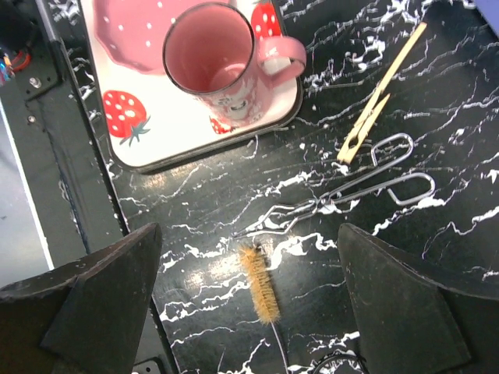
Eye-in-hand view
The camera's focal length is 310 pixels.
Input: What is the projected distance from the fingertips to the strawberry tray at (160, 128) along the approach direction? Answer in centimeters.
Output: Approx. 24.5 centimeters.
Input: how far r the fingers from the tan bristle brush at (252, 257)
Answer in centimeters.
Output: It's 21.3 centimeters.
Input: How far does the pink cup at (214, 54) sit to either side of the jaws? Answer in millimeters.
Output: Roughly 39 millimeters left for the pink cup at (214, 54).
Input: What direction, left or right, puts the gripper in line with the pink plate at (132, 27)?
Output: Left.
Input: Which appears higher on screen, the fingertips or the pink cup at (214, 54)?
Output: In the photo, the pink cup at (214, 54) appears higher than the fingertips.
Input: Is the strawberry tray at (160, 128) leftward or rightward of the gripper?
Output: Looks like left.
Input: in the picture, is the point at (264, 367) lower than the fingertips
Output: Yes.
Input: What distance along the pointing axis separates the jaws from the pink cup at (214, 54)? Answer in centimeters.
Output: Approximately 24.4 centimeters.
